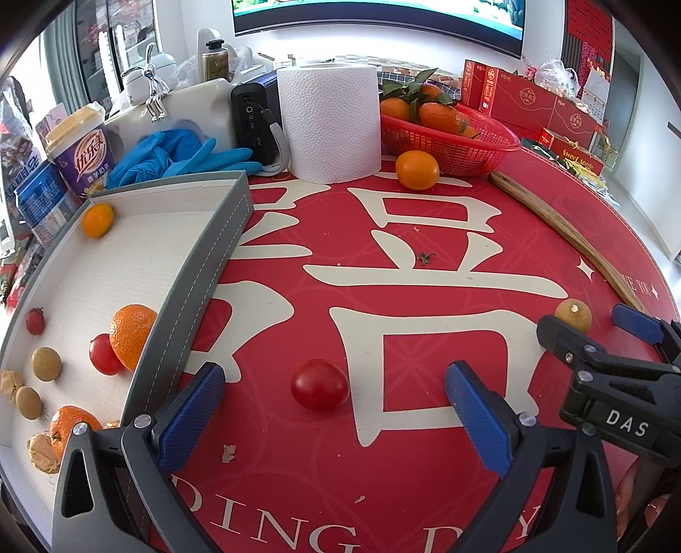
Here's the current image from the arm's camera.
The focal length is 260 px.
Across the image, toward the cherry tomato at (320, 386), which way does the mandarin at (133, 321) need to go? Left or right? right
Is the cherry tomato at (320, 386) narrow enough relative to a 0.01m gripper opening? True or false? False.
